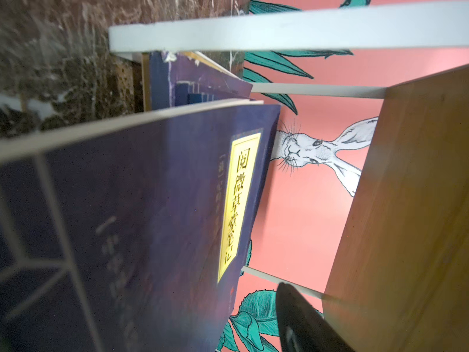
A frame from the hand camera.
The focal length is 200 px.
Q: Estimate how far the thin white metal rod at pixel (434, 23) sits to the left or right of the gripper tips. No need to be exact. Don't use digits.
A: three inches to the right
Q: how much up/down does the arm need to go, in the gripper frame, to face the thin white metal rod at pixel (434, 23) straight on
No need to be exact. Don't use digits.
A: four inches up
